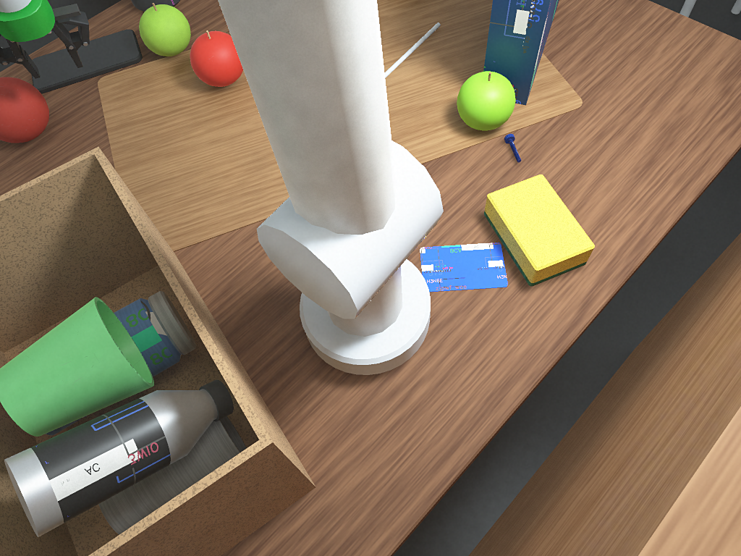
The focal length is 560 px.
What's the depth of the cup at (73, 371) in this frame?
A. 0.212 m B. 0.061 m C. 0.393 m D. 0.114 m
C

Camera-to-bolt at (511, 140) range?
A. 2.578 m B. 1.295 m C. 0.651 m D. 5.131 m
C

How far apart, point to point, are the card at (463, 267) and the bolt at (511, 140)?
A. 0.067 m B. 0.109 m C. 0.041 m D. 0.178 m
D

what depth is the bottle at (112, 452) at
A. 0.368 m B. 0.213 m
A

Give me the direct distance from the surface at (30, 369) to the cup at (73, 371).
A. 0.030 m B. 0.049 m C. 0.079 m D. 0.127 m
A

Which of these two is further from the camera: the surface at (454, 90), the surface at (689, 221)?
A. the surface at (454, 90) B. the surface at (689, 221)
B

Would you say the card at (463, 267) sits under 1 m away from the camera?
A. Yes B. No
A

